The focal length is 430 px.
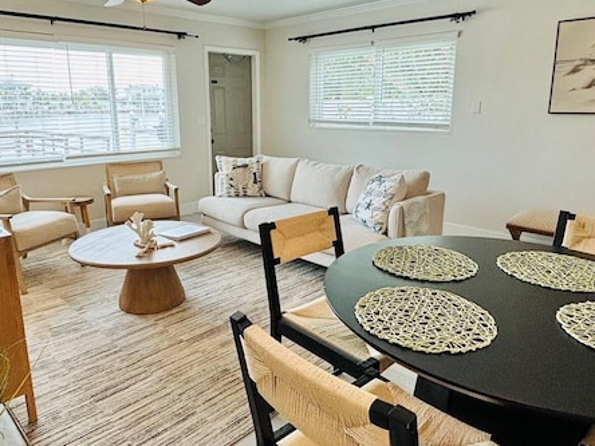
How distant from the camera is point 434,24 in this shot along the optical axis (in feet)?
14.3

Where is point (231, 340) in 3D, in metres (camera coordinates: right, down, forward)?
(-0.40, 0.70, 2.59)

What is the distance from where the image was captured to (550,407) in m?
0.91

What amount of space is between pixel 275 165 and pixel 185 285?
1.64 metres

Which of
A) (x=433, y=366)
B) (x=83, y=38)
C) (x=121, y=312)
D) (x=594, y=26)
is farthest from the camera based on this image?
(x=83, y=38)

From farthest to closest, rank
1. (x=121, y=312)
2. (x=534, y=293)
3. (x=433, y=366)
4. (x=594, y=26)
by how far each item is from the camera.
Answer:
1. (x=594, y=26)
2. (x=121, y=312)
3. (x=534, y=293)
4. (x=433, y=366)

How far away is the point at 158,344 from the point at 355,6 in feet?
13.9

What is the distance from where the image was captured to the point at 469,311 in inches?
51.0

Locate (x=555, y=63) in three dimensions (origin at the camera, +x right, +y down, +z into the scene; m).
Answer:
(2.23, -1.39, 3.76)

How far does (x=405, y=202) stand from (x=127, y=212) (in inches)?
101

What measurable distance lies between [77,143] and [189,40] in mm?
1864

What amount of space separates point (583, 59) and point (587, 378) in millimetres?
3579

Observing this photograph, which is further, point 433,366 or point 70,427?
point 70,427

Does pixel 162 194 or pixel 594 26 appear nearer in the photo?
pixel 594 26

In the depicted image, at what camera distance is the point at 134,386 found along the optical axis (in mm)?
2149

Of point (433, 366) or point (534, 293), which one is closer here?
point (433, 366)

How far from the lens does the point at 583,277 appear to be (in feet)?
5.07

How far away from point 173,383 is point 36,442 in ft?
2.01

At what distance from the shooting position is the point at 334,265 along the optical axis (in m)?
1.66

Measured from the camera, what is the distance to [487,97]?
4207 millimetres

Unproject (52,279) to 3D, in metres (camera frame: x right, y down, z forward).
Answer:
(-2.00, 0.45, 3.43)

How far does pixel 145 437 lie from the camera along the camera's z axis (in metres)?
1.84

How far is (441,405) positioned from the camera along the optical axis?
1.62 m
